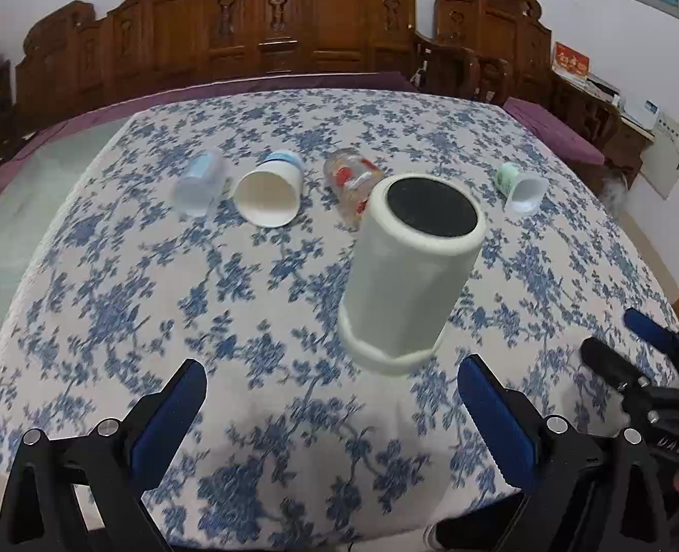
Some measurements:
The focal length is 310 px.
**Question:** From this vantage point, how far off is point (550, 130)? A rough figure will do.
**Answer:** Depth: 91 cm.

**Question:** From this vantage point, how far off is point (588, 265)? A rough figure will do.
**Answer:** Depth: 34 cm.

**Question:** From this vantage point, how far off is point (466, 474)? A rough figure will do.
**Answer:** Depth: 19 cm.

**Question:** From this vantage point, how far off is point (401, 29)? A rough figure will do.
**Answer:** Depth: 104 cm.

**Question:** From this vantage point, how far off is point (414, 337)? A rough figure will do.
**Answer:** Depth: 21 cm.

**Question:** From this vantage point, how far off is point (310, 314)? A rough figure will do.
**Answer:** Depth: 27 cm.

